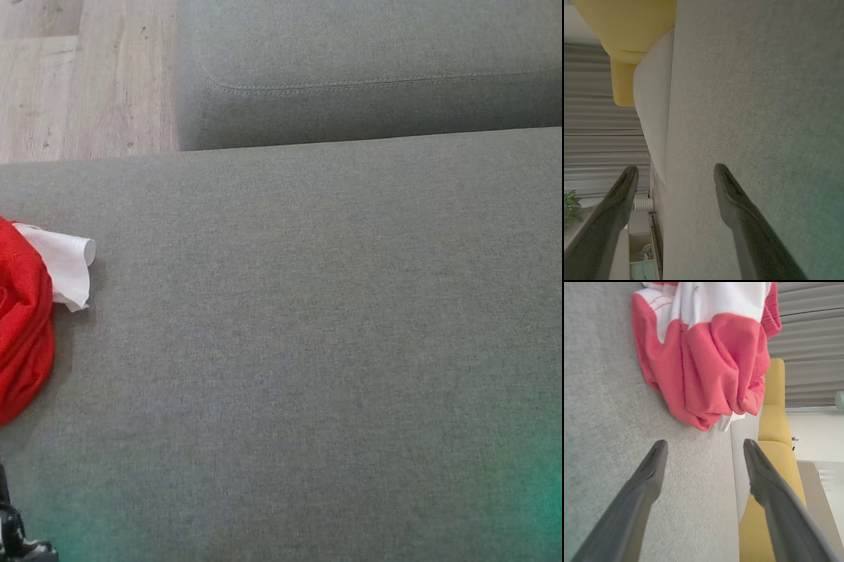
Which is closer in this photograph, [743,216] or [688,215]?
[743,216]

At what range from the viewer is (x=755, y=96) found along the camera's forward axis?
0.457 ft

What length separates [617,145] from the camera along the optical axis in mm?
3714

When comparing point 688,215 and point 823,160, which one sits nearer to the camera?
point 823,160

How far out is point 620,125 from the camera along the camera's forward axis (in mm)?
3638

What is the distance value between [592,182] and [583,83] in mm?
2023

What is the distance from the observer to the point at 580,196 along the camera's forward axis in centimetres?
370.7

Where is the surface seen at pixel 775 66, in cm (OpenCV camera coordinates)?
(4.2, -4.4, 12.5)

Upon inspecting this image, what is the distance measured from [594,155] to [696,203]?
4.052 m

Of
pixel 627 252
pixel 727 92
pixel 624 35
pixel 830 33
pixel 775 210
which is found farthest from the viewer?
pixel 627 252

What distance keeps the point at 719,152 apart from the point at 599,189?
4.429 metres

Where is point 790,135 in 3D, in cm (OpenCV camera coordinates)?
(4.7, -0.2, 11.5)

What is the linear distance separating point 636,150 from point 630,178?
4040mm

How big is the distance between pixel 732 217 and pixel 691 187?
0.529 ft

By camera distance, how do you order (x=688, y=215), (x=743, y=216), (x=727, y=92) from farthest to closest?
(x=688, y=215) → (x=727, y=92) → (x=743, y=216)

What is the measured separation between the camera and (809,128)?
0.106 metres

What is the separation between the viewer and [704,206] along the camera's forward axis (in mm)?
205

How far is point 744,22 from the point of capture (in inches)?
5.90

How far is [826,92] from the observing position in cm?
9.9

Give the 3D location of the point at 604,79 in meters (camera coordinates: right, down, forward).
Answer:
(-1.800, -1.110, 3.326)

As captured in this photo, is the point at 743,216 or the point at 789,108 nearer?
the point at 743,216

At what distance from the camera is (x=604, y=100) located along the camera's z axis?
3408 mm

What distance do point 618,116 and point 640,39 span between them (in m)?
2.880
